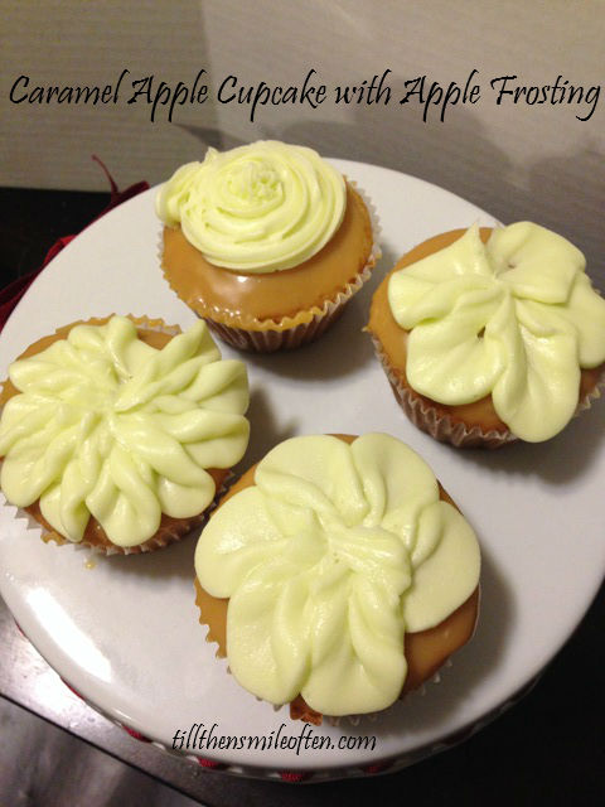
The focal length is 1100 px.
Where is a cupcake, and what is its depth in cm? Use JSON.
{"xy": [337, 575], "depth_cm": 26.2}
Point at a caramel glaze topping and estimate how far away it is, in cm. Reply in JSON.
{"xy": [415, 643], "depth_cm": 26.3}
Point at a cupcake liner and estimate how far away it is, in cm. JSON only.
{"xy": [300, 704], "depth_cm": 26.6}
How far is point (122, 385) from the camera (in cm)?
29.8
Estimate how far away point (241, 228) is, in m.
0.309
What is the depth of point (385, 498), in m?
0.272
